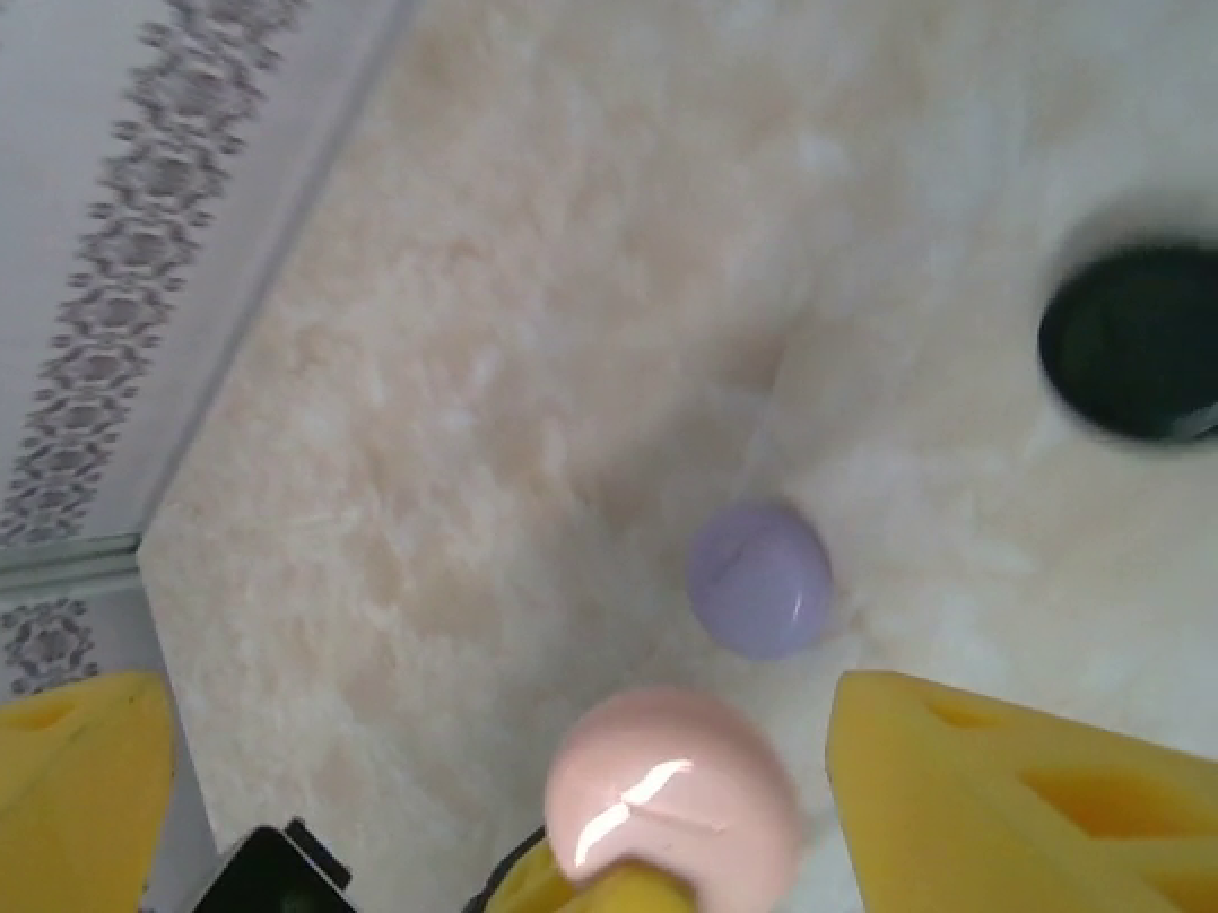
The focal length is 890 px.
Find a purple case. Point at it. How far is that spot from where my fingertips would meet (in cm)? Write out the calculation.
Where the fingertips would meet: pixel (501, 716), depth ≈ 9.3 cm
Purple case: pixel (760, 577), depth ≈ 27.7 cm
Forward = object depth - fingertip depth = 27.7 - 9.3 = 18.4 cm
Right of the fingertips ≈ 8.2 cm
Down from the fingertips ≈ 2.6 cm
Total distance = sqrt(forward^2 + right^2 + down^2) = sqrt(18.4^2 + 8.2^2 + 2.6^2) = 20.3 cm
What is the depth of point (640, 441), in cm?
33.7
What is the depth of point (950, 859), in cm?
7.0
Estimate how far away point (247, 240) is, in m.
0.574
